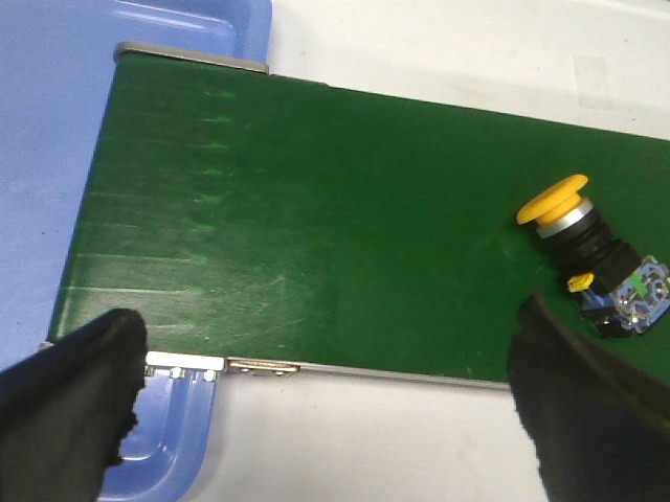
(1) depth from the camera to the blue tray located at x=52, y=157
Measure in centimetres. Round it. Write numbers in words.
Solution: Thirty-one centimetres
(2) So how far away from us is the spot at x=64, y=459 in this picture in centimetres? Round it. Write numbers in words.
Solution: Seven centimetres
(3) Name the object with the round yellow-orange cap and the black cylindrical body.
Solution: a push button switch
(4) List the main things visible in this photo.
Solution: A green belt-like surface with metal edging, a push button with a yellow-orange cap, a blue tray, a white tabletop and two dark gripper fingers.
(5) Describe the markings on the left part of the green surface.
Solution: It has a row of short, lighter green horizontal streaks.
